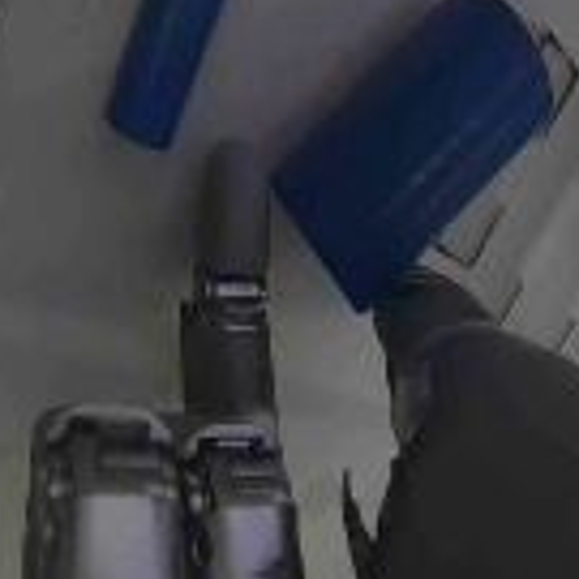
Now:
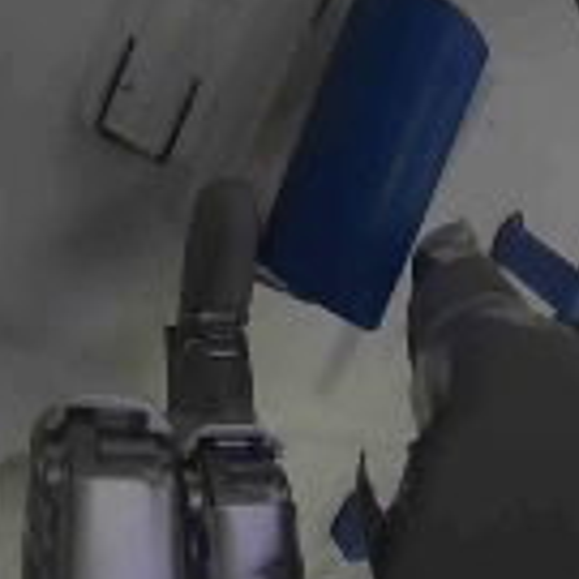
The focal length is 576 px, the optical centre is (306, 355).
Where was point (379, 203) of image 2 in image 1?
moved
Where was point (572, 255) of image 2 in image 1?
out of view
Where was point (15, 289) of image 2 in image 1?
[338, 350]
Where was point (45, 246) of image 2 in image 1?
[365, 318]
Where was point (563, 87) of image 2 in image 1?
out of view
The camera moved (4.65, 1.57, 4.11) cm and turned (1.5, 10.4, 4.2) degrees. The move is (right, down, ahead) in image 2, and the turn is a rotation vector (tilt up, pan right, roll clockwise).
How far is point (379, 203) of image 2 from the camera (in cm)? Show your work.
Match in image 1: it moved, so can't triangulate
Estimated depth ≈ 11.9 cm
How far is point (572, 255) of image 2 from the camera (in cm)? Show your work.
Match in image 1: out of view, so can't triangulate
Estimated depth ≈ 28.1 cm
